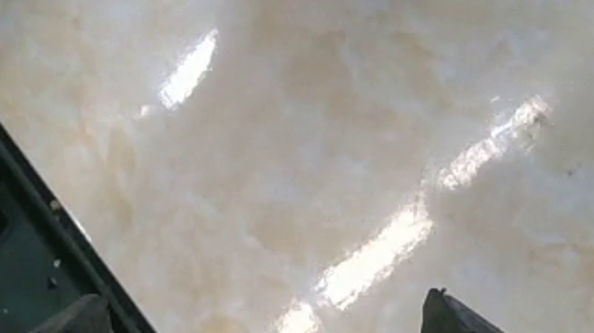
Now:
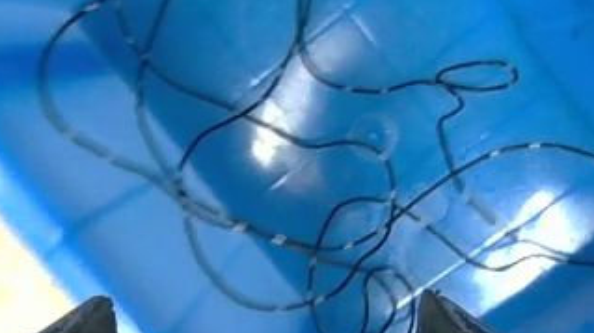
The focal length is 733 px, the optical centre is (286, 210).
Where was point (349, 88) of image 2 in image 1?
out of view
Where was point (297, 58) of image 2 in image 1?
out of view
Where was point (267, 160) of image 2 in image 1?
out of view
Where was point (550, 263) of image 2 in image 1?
out of view
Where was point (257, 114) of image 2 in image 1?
out of view
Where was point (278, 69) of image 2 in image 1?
out of view
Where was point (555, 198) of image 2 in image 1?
out of view
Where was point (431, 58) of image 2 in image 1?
out of view
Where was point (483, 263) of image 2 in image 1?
out of view
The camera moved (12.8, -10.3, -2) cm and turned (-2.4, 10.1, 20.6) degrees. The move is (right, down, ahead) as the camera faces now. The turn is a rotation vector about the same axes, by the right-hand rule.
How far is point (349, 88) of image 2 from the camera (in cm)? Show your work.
In image 1: out of view, so can't triangulate
Estimated depth: about 27.1 cm
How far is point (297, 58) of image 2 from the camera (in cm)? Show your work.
In image 1: out of view, so can't triangulate
Estimated depth: about 27.1 cm
